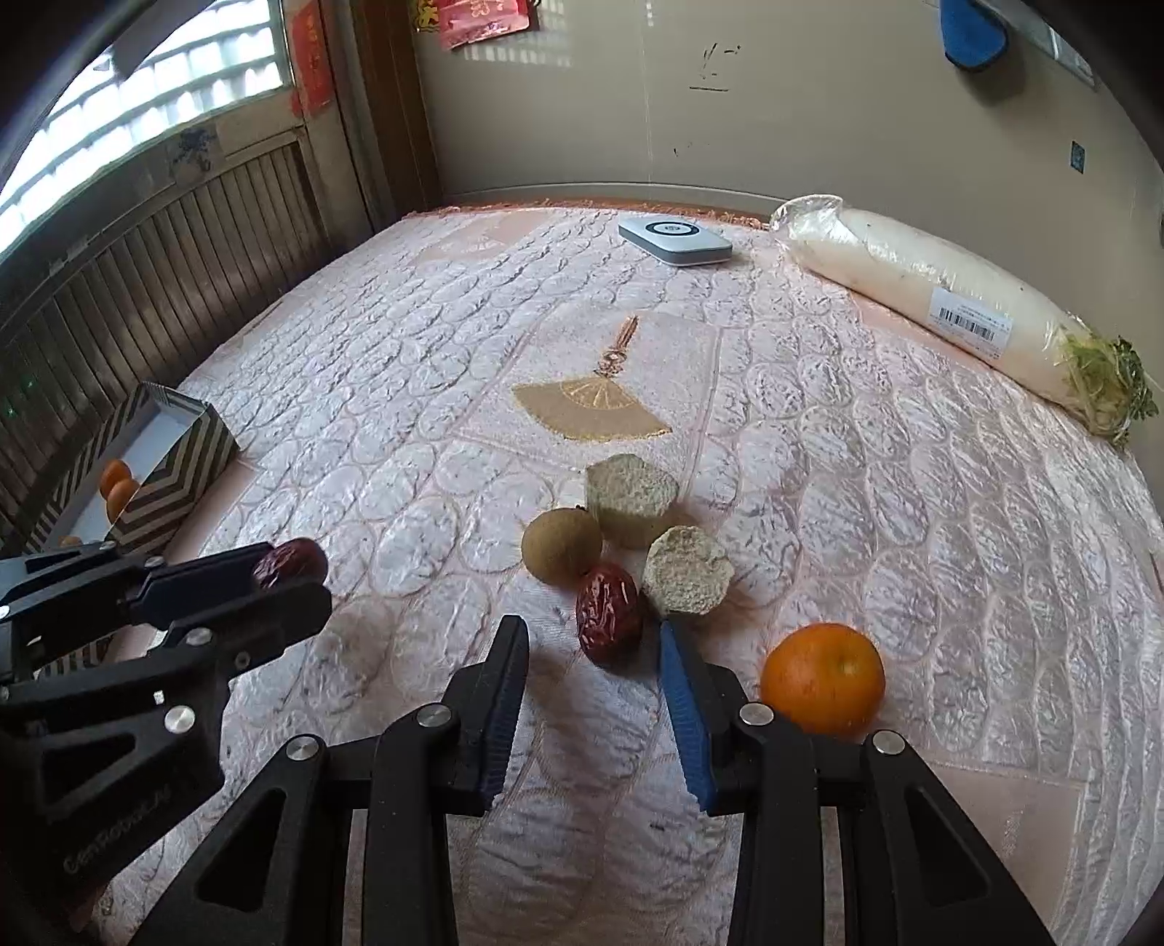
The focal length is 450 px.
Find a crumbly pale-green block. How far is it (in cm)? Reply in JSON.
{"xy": [633, 498], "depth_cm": 13.9}
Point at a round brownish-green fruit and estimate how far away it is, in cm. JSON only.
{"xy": [561, 547], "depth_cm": 12.6}
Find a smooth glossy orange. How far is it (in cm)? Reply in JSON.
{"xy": [822, 691], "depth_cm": 8.9}
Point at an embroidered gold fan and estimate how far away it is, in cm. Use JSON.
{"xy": [591, 408], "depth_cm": 19.1}
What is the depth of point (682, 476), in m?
0.163
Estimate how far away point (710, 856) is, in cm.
8.7
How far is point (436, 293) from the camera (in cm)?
28.7
